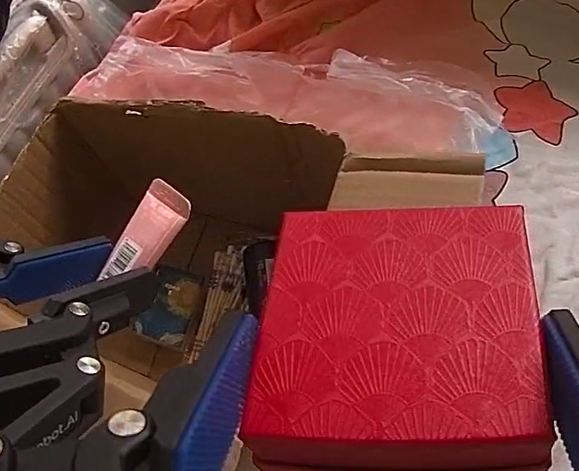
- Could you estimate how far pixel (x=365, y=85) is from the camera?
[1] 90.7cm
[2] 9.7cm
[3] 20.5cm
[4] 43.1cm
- 4
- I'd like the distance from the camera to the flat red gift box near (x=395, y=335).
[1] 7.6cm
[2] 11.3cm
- 2
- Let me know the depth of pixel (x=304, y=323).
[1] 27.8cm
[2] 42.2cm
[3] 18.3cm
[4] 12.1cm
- 4
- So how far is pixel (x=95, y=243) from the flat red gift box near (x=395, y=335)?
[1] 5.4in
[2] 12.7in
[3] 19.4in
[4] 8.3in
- 1
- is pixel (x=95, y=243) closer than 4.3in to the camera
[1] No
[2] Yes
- 1
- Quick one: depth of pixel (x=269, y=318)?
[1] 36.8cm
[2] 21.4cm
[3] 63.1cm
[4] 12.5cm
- 4
